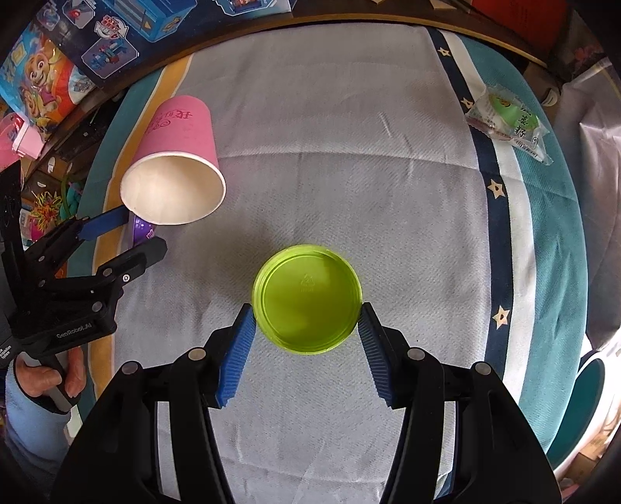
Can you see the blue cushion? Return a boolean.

False

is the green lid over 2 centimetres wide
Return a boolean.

True

